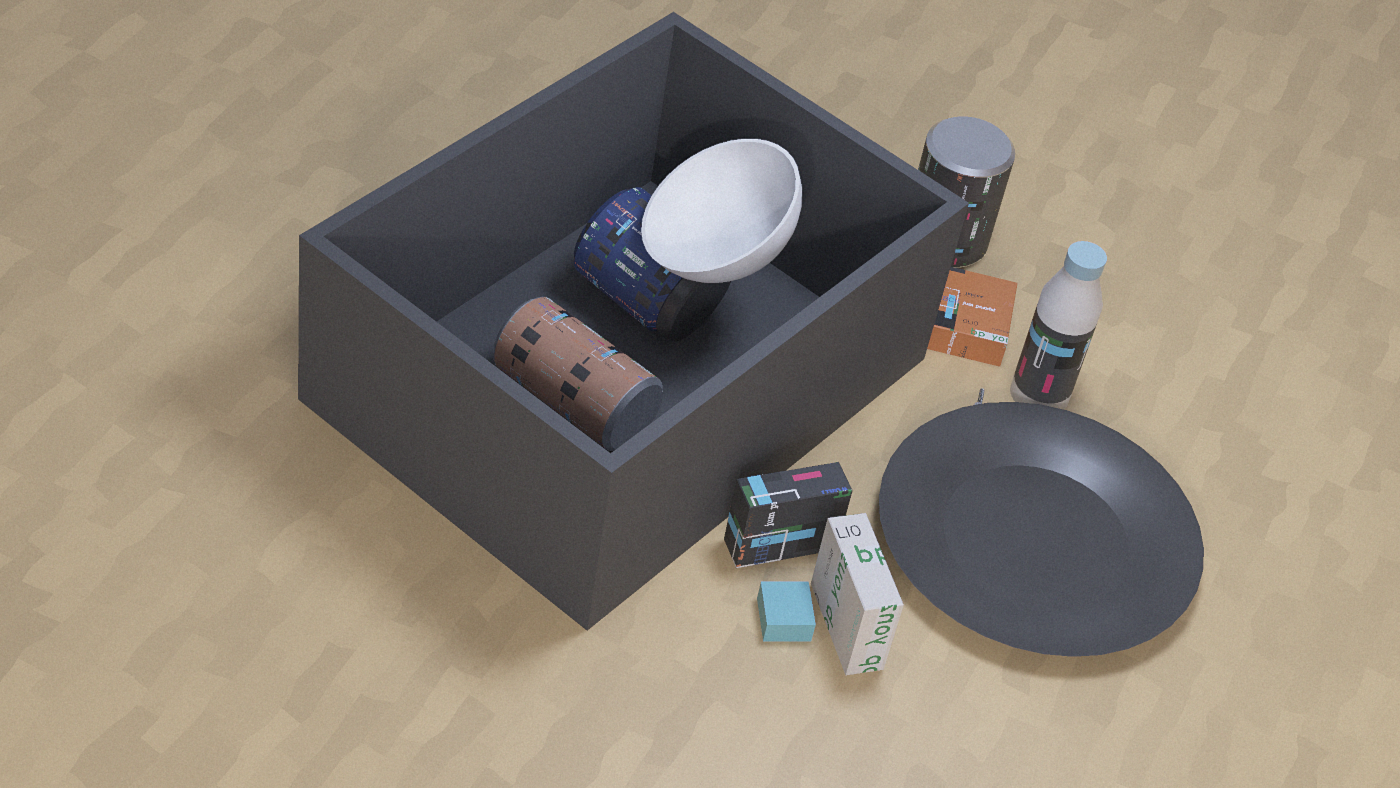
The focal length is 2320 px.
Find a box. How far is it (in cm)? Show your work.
Location: (974, 317)
Edges: (939, 307), (1010, 325)
Size in the image = sqrt((1010 - 939)^2 + (325 - 307)^2) = 73 px
Actual size ≈ 5.9 cm
Distance = focal length * actual size / size in the image = 2320 * 5.9 / 73 = 187.5 cm
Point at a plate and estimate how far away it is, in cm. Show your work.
Location: (1041, 529)
Edges: (884, 471), (1197, 586)
Size in the image = sqrt((1197 - 884)^2 + (586 - 471)^2) = 333 px
Actual size ≈ 24.7 cm
Distance = focal length * actual size / size in the image = 2320 * 24.7 / 333 = 172.1 cm
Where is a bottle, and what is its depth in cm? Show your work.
Location: (1061, 329)
Edges: (1033, 315), (1092, 335)
Size in the image = sqrt((1092 - 1033)^2 + (335 - 315)^2) = 62 px
Actual size ≈ 4.7 cm
Distance = focal length * actual size / size in the image = 2320 * 4.7 / 62 = 175.9 cm
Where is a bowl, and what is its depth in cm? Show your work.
Location: (724, 211)
Edges: (668, 269), (786, 151)
Size in the image = sqrt((786 - 668)^2 + (269 - 151)^2) = 167 px
Actual size ≈ 12.7 cm
Distance = focal length * actual size / size in the image = 2320 * 12.7 / 167 = 176.4 cm
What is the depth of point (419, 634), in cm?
161.6
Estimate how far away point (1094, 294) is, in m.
1.76
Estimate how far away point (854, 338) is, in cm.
172.1
